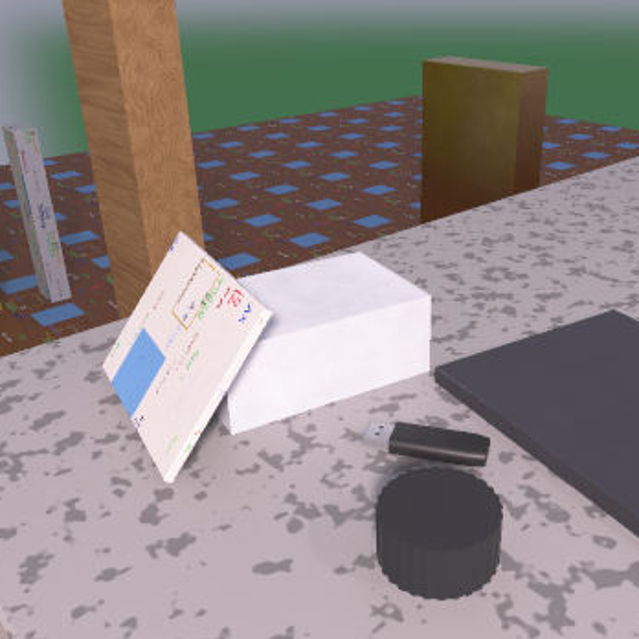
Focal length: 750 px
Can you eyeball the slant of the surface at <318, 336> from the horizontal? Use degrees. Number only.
89

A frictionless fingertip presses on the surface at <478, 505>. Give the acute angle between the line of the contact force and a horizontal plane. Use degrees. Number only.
90

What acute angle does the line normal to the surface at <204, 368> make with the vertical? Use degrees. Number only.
52

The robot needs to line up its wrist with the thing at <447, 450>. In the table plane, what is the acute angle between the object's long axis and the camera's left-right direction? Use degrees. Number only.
21

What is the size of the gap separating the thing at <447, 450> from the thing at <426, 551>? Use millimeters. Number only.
28

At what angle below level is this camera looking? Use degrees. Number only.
26

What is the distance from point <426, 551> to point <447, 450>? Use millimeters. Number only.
75

